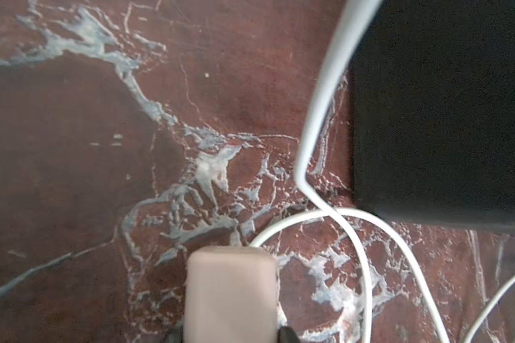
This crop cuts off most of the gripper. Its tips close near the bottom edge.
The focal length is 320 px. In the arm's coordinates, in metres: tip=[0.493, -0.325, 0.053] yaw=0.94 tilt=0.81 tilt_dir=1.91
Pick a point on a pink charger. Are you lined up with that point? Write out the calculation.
Pink charger: pixel (230, 319)
Spot straight below the gripper: (227, 339)
Offset right in the picture: about -0.006 m
Offset up in the picture: about 0.009 m
Picture right, in the arm's axes = (cos(yaw), sin(yaw)) = (cos(0.94), sin(0.94)) = (0.590, 0.808)
Picture up, in the arm's axes = (-sin(yaw), cos(yaw)) = (-0.808, 0.590)
Move = offset right * picture right + offset up * picture up = -0.006 * (0.590, 0.808) + 0.009 * (-0.808, 0.590) = (-0.011, 0.000) m
New position = tip + move = (0.493, -0.325) + (-0.011, 0.000) = (0.482, -0.325) m
Distance to move = sqrt((-0.011)^2 + 0.000^2) = 0.011 m
Lined up (within 0.02 m)? 0.011 < 0.02, so yes
